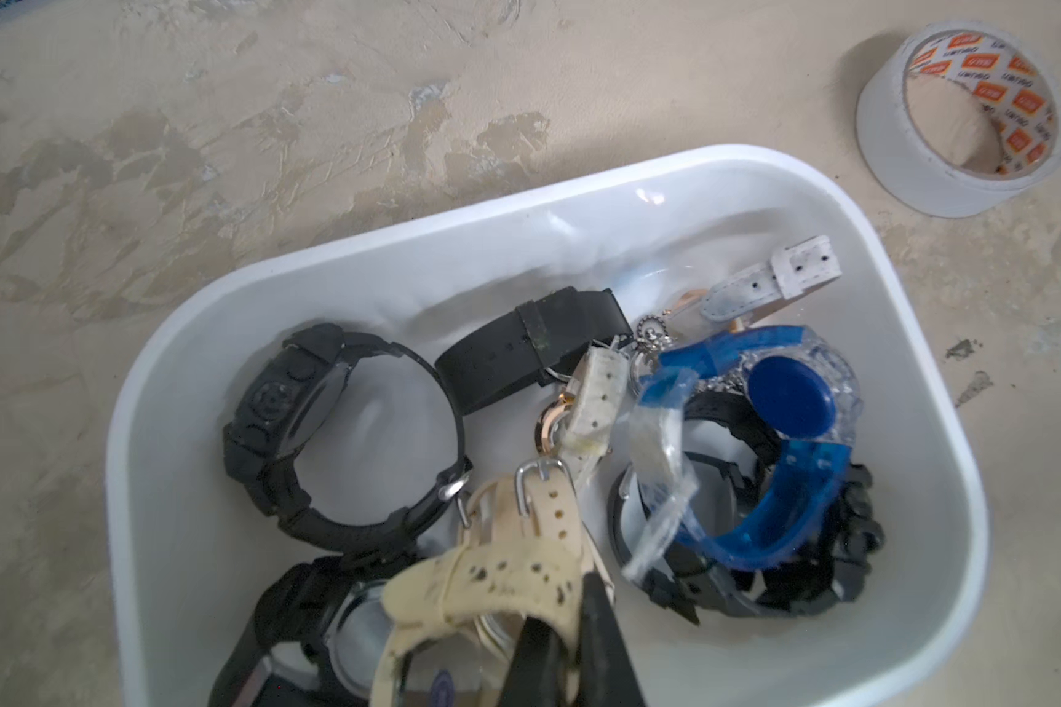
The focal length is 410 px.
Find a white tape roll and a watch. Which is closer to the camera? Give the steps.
White tape roll: pixel (973, 55), depth ≈ 21.5 cm
Watch: pixel (289, 401), depth ≈ 13.0 cm
Compare the depths: 13.0 < 21.5
Closer: watch
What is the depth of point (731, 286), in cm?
15.2
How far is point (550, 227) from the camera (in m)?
0.147
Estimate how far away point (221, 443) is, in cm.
13.9
